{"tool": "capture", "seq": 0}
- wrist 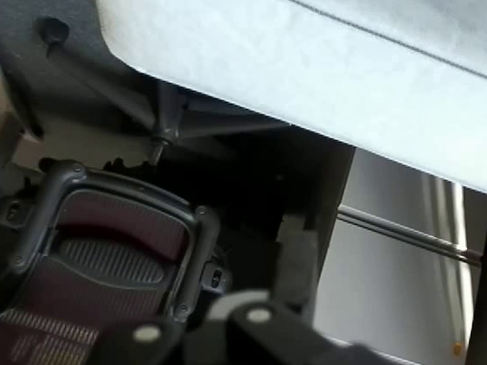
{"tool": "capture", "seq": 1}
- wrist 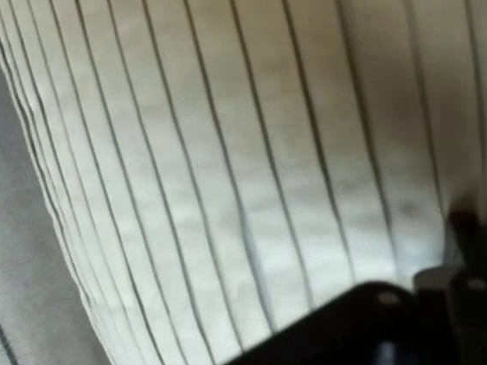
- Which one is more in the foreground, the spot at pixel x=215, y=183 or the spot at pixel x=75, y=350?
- the spot at pixel x=215, y=183
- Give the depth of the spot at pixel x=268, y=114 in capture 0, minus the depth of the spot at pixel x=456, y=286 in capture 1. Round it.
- 2 feet
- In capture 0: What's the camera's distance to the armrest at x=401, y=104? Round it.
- about 2 feet
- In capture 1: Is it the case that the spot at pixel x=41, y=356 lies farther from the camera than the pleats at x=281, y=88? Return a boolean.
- true
